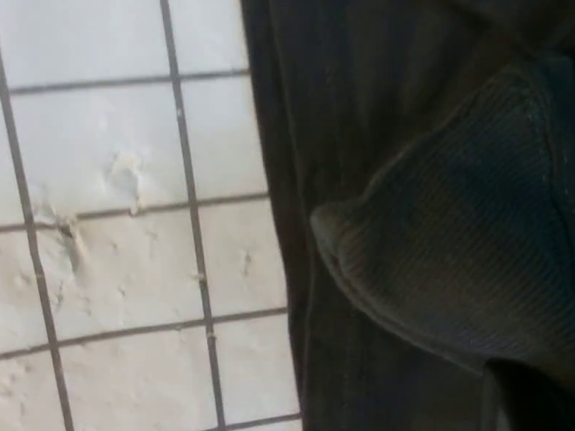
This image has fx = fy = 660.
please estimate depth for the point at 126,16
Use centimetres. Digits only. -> 18.8
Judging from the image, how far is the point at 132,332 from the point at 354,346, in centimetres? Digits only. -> 7.1
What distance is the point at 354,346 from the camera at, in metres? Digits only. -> 0.214
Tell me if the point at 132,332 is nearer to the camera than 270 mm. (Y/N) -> Y
